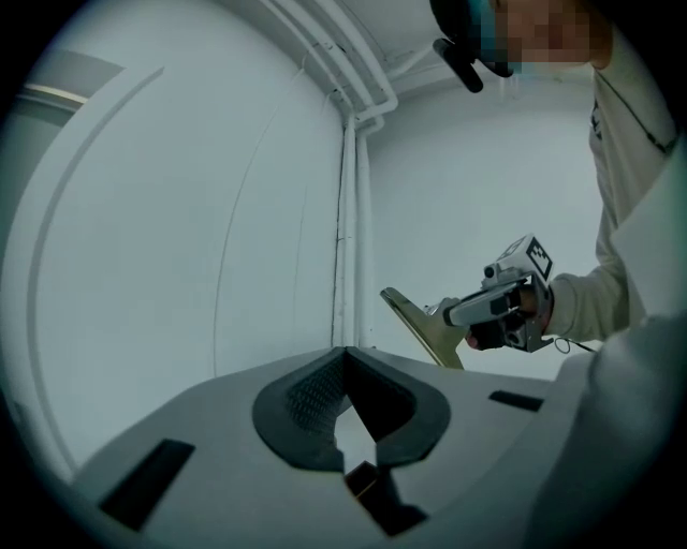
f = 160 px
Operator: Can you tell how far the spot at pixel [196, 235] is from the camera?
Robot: 32.4cm
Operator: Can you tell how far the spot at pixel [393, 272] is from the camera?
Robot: 106.0cm
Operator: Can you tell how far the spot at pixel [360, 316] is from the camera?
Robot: 86.8cm
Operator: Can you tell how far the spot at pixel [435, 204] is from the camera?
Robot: 102.9cm
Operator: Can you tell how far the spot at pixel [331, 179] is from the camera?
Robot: 85.3cm
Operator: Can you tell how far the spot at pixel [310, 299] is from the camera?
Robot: 65.2cm
